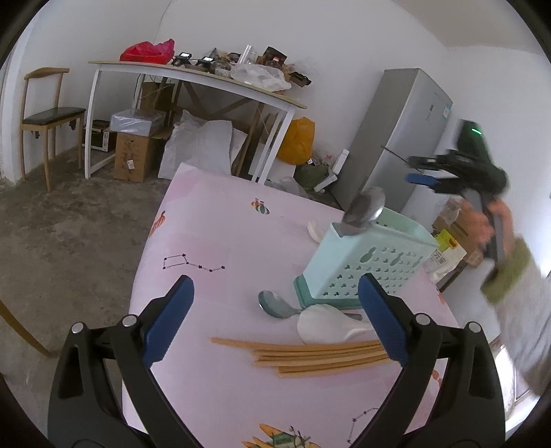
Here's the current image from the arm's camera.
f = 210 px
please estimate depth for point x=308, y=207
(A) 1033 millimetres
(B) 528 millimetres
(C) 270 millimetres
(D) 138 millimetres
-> (B) 528 millimetres
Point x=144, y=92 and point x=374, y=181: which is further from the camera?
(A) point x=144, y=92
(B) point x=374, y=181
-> (B) point x=374, y=181
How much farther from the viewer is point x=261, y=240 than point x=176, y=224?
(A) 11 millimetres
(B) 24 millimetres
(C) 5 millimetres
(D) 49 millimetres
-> (D) 49 millimetres
